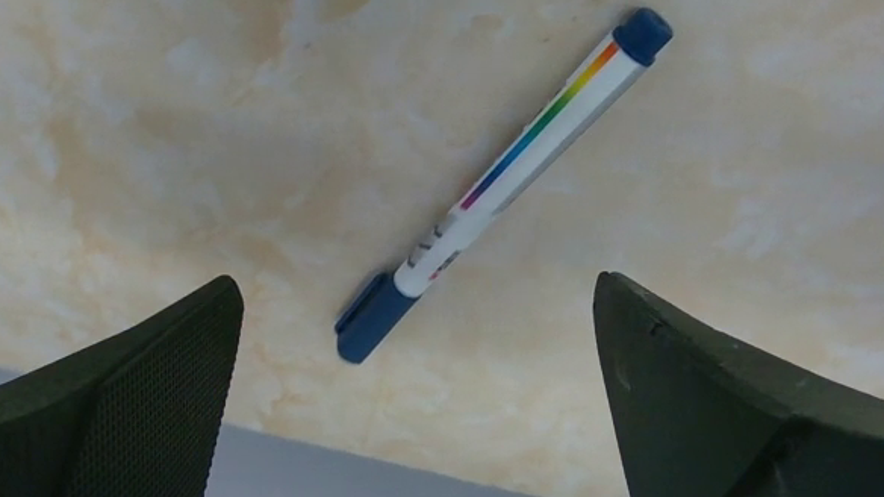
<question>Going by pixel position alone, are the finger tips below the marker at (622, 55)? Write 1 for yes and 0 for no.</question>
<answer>1.</answer>
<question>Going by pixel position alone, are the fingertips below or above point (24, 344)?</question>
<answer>In the picture, the fingertips are above point (24, 344).</answer>
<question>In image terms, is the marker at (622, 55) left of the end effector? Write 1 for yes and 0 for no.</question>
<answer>0</answer>
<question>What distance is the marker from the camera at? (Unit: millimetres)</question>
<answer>I'd estimate 132 millimetres.</answer>
